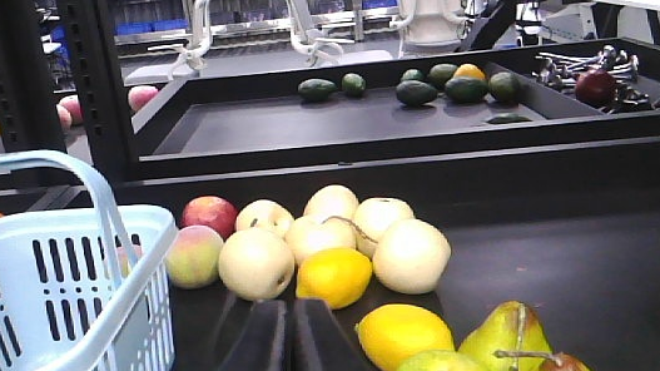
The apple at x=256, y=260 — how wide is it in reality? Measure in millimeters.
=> 84 mm
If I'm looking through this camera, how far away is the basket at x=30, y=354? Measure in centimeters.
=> 62.3 cm
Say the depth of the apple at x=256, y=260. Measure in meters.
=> 0.667 m
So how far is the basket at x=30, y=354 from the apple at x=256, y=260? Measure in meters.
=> 0.243 m
